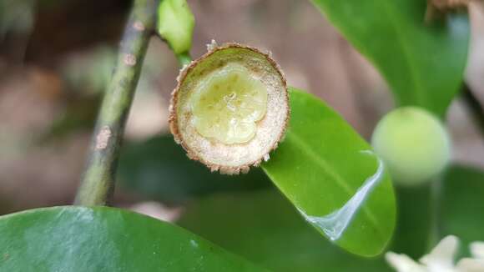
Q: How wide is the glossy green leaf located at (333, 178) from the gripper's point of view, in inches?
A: 0.5 inches
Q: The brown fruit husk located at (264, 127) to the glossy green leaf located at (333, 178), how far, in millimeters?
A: 13 millimeters
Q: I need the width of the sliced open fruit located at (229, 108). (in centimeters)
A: 1.8 centimeters
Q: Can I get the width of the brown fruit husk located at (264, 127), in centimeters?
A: 1.8 centimeters
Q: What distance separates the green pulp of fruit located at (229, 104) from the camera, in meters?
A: 0.145 meters
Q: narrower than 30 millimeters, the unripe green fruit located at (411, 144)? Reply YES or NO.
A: YES
